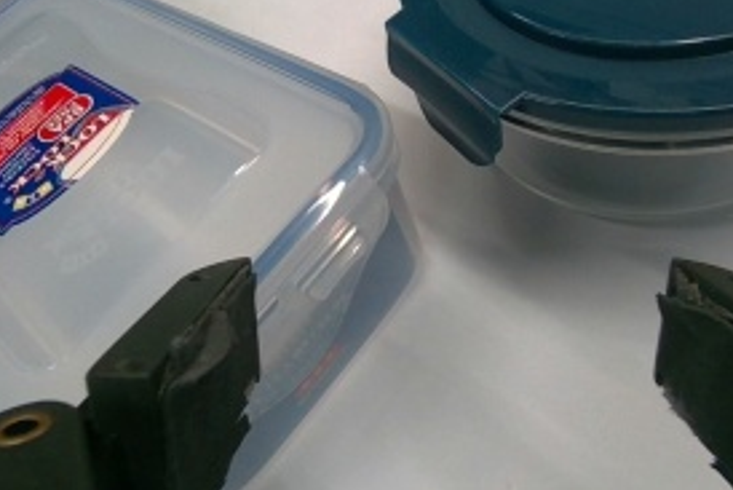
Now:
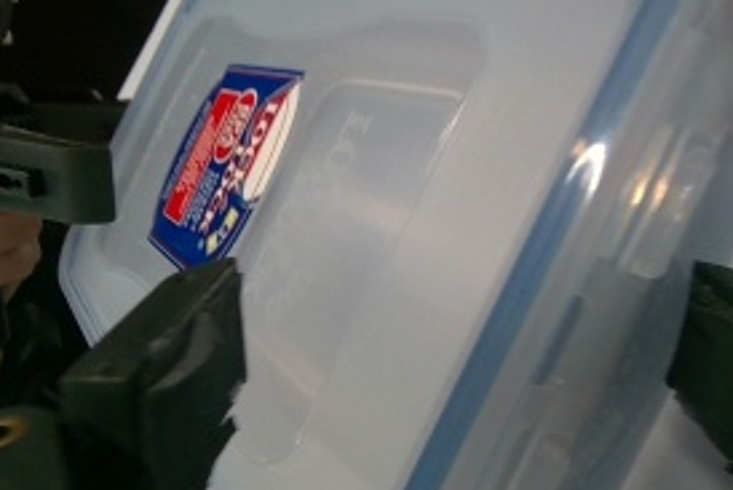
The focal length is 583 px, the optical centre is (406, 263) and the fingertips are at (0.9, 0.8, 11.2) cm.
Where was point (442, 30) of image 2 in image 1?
[250, 118]
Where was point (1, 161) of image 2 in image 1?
out of view
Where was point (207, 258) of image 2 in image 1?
[12, 213]
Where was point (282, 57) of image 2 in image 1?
[121, 81]
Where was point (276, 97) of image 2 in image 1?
[110, 111]
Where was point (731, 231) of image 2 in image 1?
[391, 291]
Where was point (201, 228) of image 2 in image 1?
[11, 188]
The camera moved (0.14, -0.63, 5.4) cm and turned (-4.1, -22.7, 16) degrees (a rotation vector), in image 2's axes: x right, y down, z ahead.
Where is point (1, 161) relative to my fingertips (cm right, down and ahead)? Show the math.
Same point in image 1: out of view, so can't triangulate
Estimated depth ~ 17.1 cm
Right of the camera = (x - centre x) * depth / focal length = (1 - 406) * 17.1 / 583 = -11.9 cm
Down from the camera = (y - centre y) * depth / focal length = (161 - 263) * 17.1 / 583 = -3.0 cm
From the fingertips = (right, down, depth) - fingertips = (-11.9, -3.0, 17.1) - (0.9, 0.8, 11.2) = (-12.8, -3.8, 5.9) cm
Between the fingers? no
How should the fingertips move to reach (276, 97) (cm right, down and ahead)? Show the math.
Same point in image 1: (110, 111)
Lens distortion: too large to triangulate
Estimated depth ~ 13.1 cm
Right of the camera = (x - centre x) * depth / focal length = (276 - 406) * 13.1 / 583 = -2.9 cm
Down from the camera = (y - centre y) * depth / focal length = (97 - 263) * 13.1 / 583 = -3.7 cm
From the fingertips = (right, down, depth) - fingertips = (-2.9, -3.7, 13.1) - (0.9, 0.8, 11.2) = (-3.8, -4.5, 1.9) cm
Between the fingers? no
